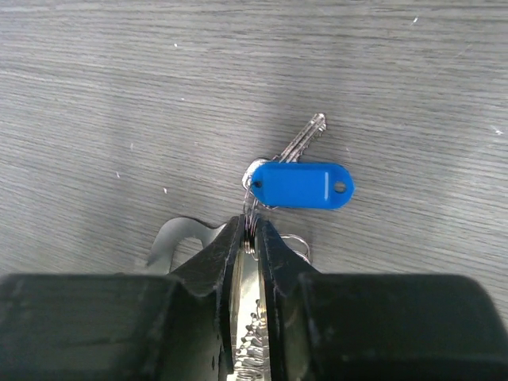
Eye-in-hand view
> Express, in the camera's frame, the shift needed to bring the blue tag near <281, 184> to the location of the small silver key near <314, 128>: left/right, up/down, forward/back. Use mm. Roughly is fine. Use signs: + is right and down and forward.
15, -25, -6
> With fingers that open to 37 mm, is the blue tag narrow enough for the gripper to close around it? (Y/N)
Y.
